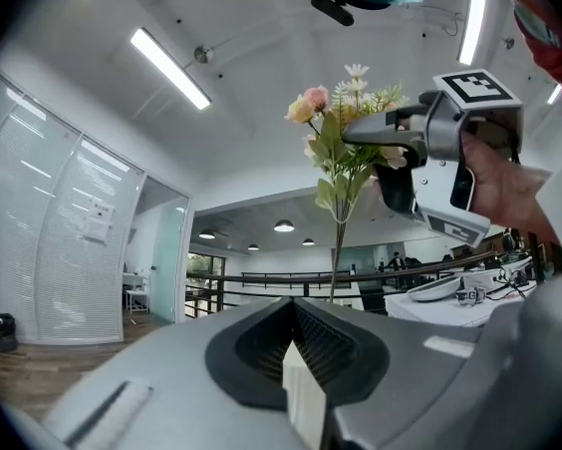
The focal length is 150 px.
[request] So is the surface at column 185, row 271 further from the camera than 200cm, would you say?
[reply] Yes.
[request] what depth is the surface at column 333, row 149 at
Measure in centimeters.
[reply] I'd say 18.8cm.
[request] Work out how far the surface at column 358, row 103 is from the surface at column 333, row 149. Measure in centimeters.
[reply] About 7.7cm.
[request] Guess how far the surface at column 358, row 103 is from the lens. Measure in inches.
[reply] About 6.2in.
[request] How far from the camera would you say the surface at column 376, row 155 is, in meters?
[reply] 0.170m from the camera.
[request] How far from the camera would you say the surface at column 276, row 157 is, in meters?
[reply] 2.424m from the camera.
